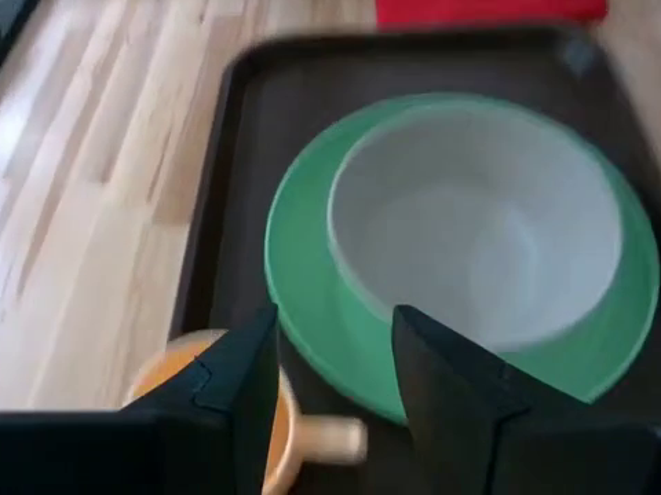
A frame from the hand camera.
Ignoring sideways offset, the cup at x=318, y=439 is ahead of the fingertips along the tool axis by 0.073m.
Depth-wise, along the approach, the white bowl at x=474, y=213 lies in front of the fingers by 0.229m.
The off-center distance of the white bowl from the gripper centerline is 0.119m to the right.
Lining up the fingers on the cup at x=318, y=439 means moving them 0.003m to the left and 0.102m down.
